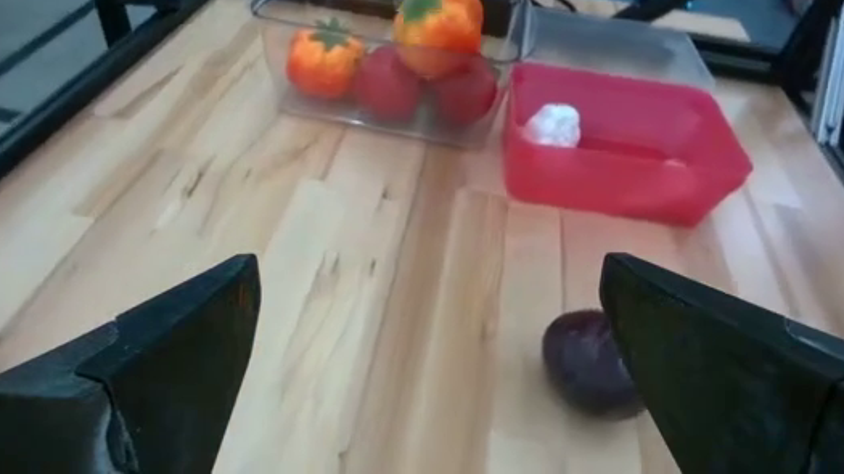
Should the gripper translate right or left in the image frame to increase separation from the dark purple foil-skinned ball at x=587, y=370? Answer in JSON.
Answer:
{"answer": "left"}
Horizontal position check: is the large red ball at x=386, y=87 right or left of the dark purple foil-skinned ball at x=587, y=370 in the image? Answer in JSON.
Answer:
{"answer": "left"}
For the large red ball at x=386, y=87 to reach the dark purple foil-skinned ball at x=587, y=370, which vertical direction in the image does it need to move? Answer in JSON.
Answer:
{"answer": "down"}
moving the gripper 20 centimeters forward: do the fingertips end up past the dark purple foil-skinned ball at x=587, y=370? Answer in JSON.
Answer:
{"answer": true}
